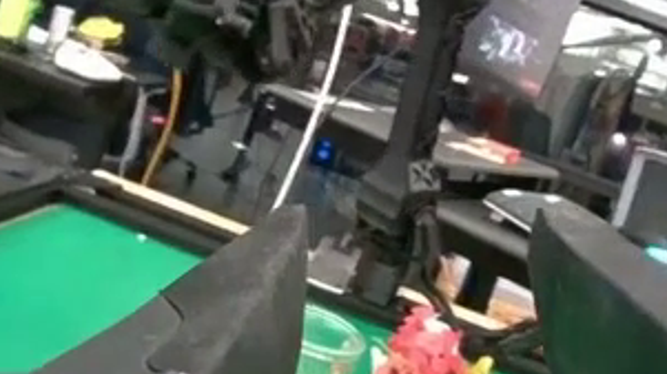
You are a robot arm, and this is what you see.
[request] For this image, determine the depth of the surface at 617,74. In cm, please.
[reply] 353.4 centimeters
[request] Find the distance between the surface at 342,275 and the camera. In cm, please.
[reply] 81.9 centimeters
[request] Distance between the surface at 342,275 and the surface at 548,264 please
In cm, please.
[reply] 72.7 centimeters
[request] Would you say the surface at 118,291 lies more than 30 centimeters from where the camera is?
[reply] yes
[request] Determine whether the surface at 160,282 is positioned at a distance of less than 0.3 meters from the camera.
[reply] no
